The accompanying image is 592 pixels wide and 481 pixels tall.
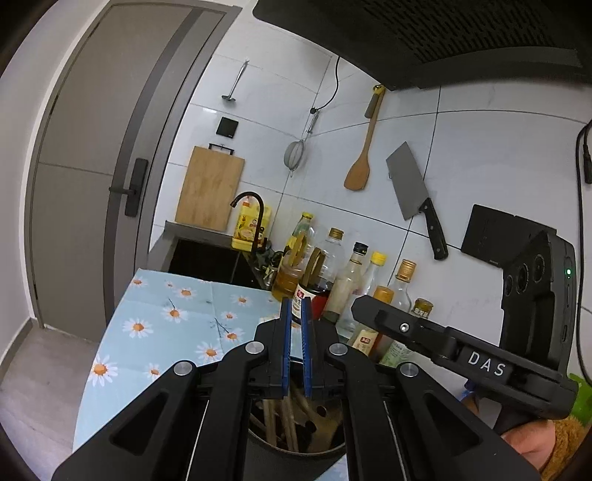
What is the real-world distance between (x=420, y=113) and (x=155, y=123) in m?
1.073

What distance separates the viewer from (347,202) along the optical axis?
26.11 inches

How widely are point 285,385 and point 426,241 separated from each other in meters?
0.429

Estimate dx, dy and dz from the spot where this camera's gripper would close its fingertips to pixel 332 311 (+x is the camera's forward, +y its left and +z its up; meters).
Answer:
(0.388, -0.083, -0.115)

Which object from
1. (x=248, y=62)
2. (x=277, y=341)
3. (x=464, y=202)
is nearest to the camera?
(x=277, y=341)

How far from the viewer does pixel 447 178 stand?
372mm

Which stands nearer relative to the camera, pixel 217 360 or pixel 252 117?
pixel 217 360

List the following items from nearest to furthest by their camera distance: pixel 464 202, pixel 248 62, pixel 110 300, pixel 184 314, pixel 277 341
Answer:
pixel 277 341, pixel 464 202, pixel 184 314, pixel 248 62, pixel 110 300

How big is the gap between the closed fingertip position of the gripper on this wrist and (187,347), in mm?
325

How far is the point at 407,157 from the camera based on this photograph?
45.6cm

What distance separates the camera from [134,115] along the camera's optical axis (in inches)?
29.38

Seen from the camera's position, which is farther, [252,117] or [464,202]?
[252,117]

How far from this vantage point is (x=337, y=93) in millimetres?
839

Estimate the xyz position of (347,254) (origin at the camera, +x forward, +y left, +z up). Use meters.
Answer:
(0.609, -0.137, -0.017)

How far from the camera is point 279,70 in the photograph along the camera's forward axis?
0.923 meters

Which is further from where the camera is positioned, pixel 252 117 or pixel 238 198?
pixel 252 117

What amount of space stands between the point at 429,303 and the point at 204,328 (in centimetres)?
42.9

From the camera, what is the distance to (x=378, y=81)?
0.494 m

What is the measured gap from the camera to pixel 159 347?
31.3cm

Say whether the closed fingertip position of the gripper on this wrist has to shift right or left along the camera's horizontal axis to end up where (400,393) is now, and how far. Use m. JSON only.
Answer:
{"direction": "right", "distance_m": 0.034}

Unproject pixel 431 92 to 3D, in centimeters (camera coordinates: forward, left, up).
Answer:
(40.6, -34.2, 39.5)

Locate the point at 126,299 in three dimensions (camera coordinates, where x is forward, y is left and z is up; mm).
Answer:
(386, 372, -113)

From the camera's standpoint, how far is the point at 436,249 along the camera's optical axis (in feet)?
1.202

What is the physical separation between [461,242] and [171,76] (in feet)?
4.235

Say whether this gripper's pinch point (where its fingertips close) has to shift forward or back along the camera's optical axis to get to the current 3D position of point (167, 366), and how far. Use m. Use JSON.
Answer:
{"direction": "forward", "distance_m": 0.153}

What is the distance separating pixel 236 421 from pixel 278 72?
129.8cm
